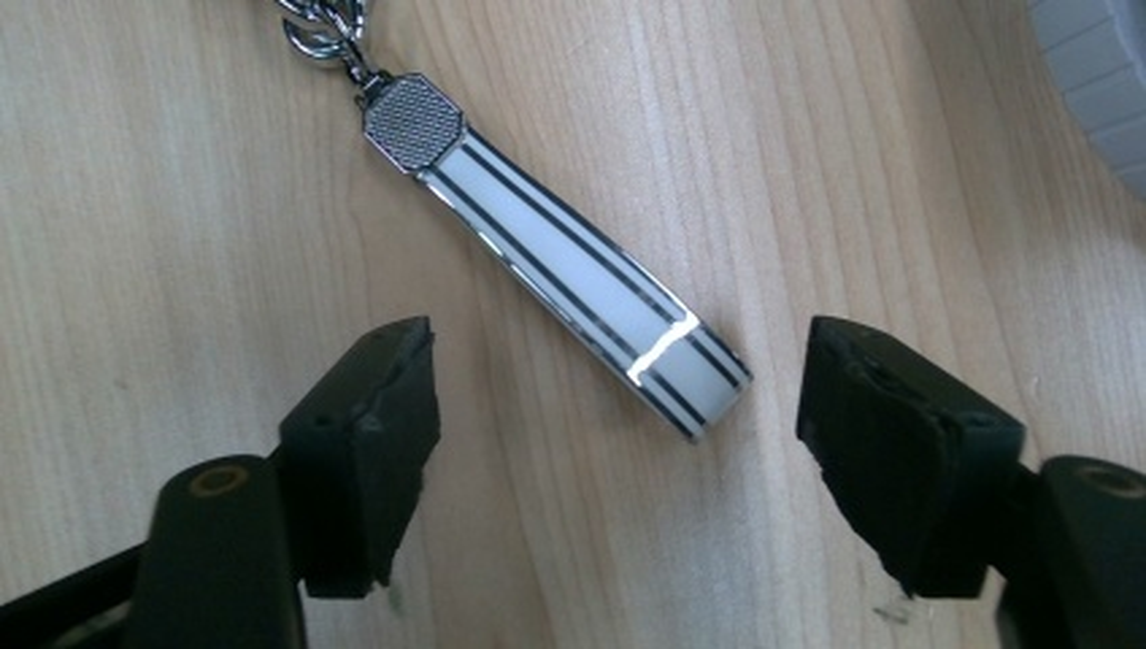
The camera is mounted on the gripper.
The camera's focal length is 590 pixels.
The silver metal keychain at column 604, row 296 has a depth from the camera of 11 cm.
